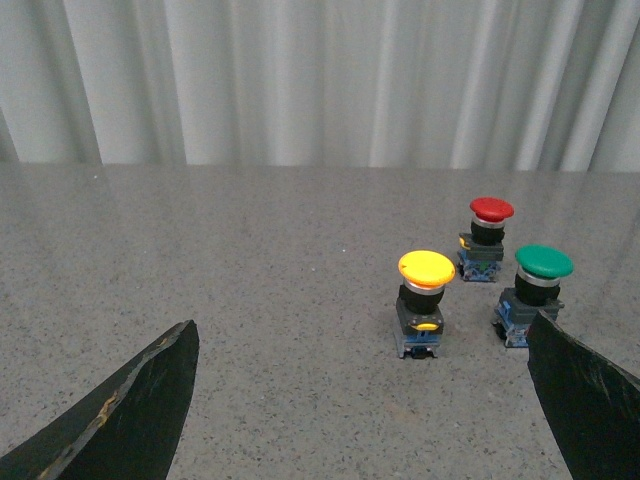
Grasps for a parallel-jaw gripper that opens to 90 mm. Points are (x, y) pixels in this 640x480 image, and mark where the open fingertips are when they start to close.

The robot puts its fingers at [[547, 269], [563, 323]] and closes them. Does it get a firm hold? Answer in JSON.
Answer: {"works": true}

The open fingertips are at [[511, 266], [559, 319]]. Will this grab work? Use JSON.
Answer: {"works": true}

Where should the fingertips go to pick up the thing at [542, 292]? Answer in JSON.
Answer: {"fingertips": [[497, 289], [572, 292]]}

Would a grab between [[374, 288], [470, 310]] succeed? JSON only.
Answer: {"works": true}

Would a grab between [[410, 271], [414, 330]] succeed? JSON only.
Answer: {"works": true}

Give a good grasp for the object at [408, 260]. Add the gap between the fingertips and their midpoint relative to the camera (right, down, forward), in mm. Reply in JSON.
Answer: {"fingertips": [[380, 293], [463, 308]], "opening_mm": 60, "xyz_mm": [73, 40, 289]}

